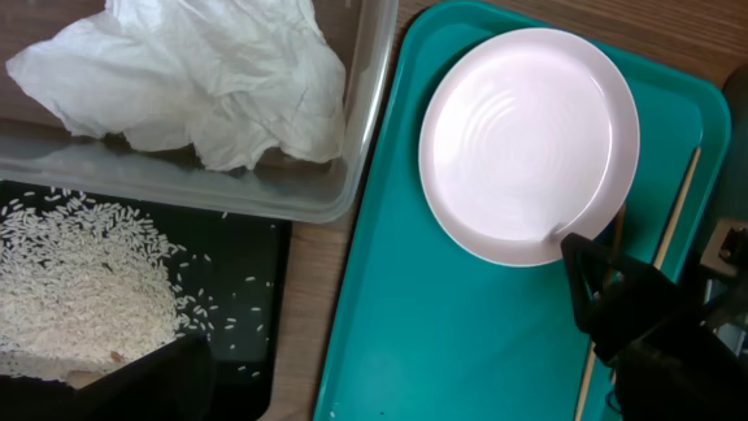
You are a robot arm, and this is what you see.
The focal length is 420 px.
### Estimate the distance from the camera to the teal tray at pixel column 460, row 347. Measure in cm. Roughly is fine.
38

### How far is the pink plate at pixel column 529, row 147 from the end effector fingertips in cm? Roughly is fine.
28

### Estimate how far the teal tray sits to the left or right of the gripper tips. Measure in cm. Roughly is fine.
4 to the right

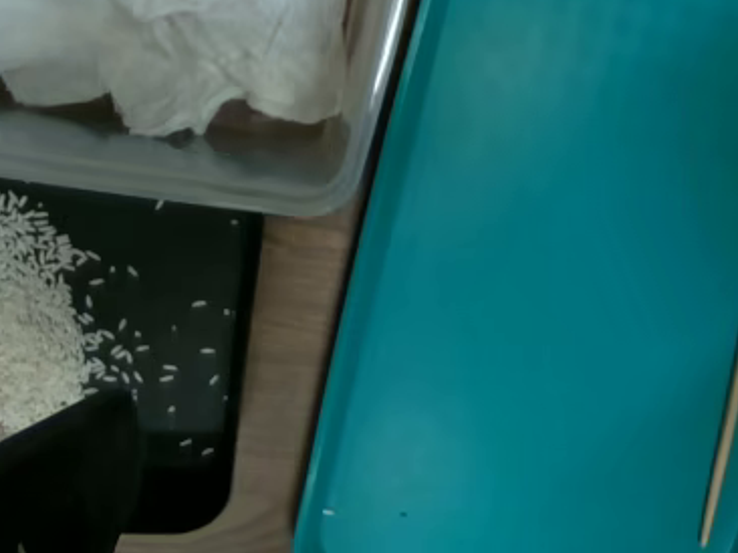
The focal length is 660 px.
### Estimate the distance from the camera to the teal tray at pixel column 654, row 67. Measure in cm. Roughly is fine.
35

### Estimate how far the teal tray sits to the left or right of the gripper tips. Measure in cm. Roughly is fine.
10 to the right

